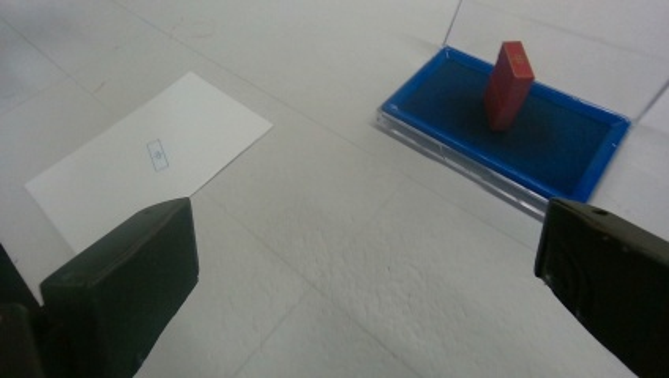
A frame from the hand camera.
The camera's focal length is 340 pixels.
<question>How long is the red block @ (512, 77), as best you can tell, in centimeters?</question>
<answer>4.9 cm.</answer>
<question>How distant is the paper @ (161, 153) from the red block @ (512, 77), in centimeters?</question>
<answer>23.5 cm.</answer>
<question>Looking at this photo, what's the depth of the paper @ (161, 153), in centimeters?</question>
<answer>25.0 cm.</answer>
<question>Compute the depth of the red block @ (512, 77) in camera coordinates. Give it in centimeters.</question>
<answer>18.9 cm.</answer>
